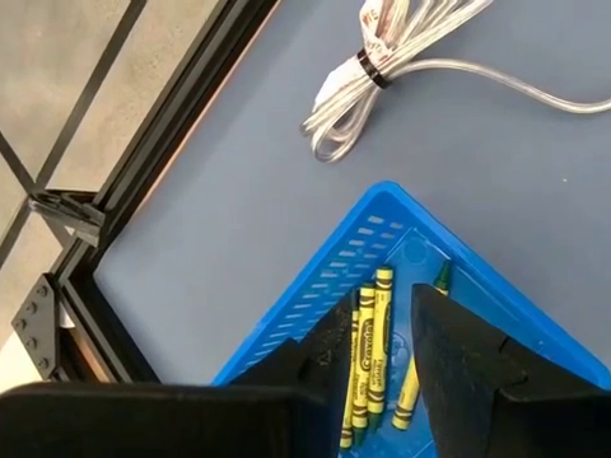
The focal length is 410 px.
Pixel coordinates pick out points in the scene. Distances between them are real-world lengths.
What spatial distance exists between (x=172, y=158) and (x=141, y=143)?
2.1 centimetres

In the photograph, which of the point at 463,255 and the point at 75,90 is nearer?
the point at 463,255

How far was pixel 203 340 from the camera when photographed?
28.2 cm

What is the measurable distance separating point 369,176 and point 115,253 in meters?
0.207

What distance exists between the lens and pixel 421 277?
0.212 meters

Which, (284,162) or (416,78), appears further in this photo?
(284,162)

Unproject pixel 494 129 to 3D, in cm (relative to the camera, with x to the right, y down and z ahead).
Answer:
(9.3, -4.9, 19.7)

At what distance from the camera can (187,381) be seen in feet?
0.950

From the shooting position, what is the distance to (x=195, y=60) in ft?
0.866

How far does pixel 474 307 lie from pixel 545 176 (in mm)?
71

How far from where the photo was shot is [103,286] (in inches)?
12.80

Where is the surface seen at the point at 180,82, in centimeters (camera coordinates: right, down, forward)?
(-8.0, -9.4, 26.9)

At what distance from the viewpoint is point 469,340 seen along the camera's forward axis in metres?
0.071

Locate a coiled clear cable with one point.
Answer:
[369,66]

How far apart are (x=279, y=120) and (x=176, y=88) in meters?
0.074

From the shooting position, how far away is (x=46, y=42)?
162.6 centimetres

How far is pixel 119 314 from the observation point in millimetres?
319

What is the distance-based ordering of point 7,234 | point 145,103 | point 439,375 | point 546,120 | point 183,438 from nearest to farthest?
point 183,438
point 439,375
point 546,120
point 145,103
point 7,234
